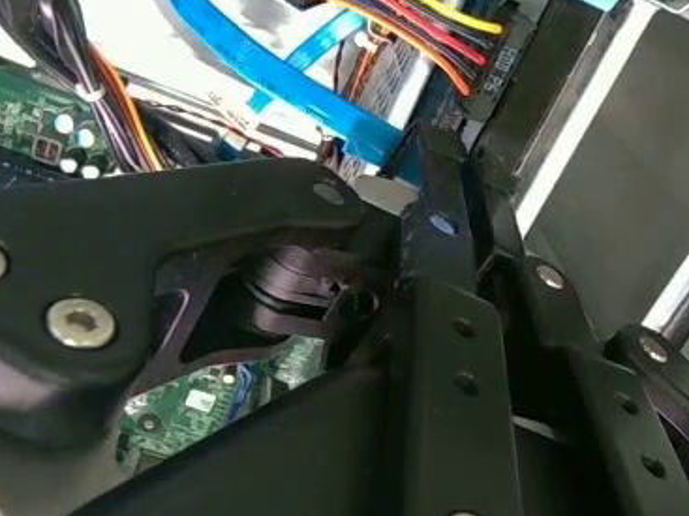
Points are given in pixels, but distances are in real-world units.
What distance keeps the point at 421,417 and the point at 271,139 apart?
21.6 cm

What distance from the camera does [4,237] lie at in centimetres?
7.8

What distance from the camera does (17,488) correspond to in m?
0.069

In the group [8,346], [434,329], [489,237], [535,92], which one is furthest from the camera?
[535,92]

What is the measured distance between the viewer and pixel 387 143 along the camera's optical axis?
157mm

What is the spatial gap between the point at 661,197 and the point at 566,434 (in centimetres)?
15.5

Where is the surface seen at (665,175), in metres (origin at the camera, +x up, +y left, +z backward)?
(0.026, -0.102, -0.229)

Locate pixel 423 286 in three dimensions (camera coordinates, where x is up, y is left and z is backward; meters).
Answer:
(-0.004, -0.011, -0.098)

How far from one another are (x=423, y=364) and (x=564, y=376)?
1.09 inches

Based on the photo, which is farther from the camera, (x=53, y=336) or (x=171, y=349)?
(x=171, y=349)

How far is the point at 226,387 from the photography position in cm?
38.6

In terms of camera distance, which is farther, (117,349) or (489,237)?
(489,237)

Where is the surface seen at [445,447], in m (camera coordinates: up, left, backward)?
(-0.019, -0.010, -0.074)

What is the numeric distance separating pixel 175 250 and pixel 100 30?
10.11 inches

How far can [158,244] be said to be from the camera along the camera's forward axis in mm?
88

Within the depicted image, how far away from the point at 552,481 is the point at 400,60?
140 mm

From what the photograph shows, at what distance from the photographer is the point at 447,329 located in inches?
3.62

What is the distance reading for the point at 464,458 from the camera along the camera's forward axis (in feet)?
0.243

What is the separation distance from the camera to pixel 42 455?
2.84 inches

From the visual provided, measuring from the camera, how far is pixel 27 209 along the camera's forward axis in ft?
0.273

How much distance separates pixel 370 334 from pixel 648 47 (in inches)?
8.63

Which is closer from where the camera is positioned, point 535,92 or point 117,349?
point 117,349

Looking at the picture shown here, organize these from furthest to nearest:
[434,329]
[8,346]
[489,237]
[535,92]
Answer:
[535,92]
[489,237]
[434,329]
[8,346]
